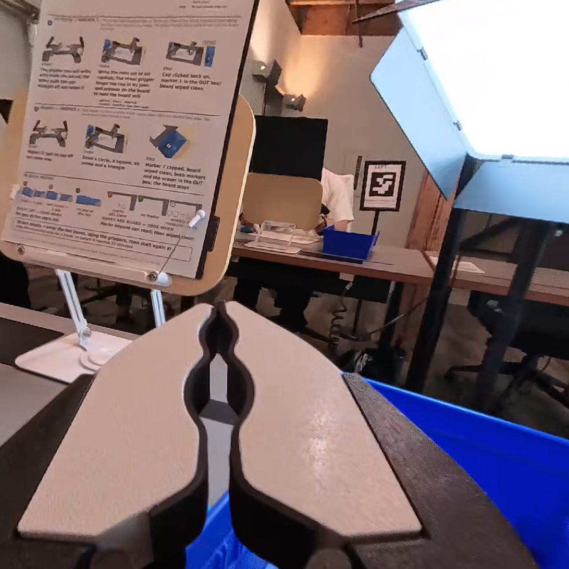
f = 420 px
Please tell me whether point column 302, row 462 or point column 545, row 68 is farther from the camera. Answer in a sentence. Answer: Between point column 302, row 462 and point column 545, row 68, the more distant from the lens is point column 545, row 68.
Is point column 120, row 567 less than 0.9 inches away from where the picture was taken? Answer: No
Which lies at a shorter distance from the camera: point column 163, row 251 or point column 327, row 482? Answer in a sentence. Answer: Point column 163, row 251 and point column 327, row 482 differ in depth, and the closer of them is point column 327, row 482.
Tell me how far it is between point column 302, row 462 and point column 327, row 482. Answer in a sentence. Answer: From point column 302, row 462 to point column 327, row 482 it is 0.2 inches.
Is point column 439, row 164 in excess of 10 inches from the lens? Answer: Yes
